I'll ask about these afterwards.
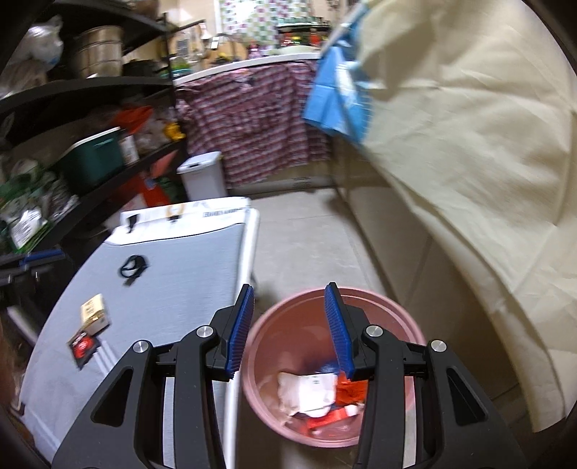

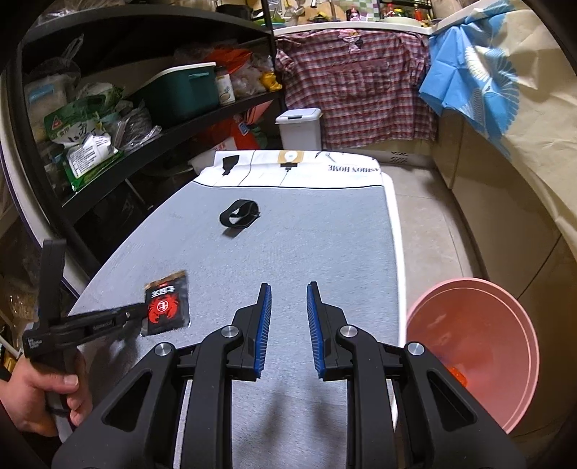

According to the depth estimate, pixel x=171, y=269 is twenty-nine centimetres from the camera.
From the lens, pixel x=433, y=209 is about eighty centimetres away.
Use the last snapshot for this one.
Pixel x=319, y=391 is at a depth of fifteen centimetres.
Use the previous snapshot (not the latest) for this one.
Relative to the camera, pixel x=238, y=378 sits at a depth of twenty-one centimetres.
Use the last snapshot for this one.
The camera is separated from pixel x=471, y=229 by fifty-four centimetres.
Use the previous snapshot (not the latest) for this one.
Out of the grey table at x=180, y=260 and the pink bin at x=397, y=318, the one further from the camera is the grey table.
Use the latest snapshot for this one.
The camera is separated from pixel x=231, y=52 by sixty-two centimetres.
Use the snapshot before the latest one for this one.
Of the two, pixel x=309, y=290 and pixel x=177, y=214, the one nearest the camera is pixel x=309, y=290.
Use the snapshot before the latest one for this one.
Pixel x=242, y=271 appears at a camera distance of thirty-five centimetres.
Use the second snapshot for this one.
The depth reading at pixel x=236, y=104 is sixty-six centimetres.
